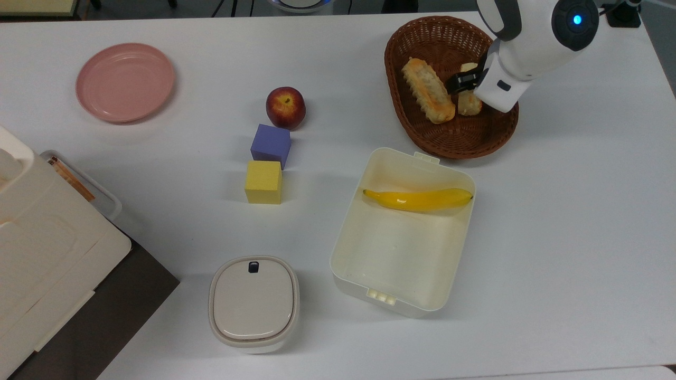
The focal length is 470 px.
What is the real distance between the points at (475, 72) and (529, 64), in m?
0.168
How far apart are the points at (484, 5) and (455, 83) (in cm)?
19.1
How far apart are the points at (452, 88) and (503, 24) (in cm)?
22.1
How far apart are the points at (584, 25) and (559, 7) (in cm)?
4.2
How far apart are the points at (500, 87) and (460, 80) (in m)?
0.111
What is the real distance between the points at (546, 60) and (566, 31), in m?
0.049
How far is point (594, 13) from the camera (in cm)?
60.0
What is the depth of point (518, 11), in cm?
63.2
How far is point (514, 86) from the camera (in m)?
0.735
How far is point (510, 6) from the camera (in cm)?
63.2
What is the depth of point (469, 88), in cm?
87.2
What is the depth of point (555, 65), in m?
0.651
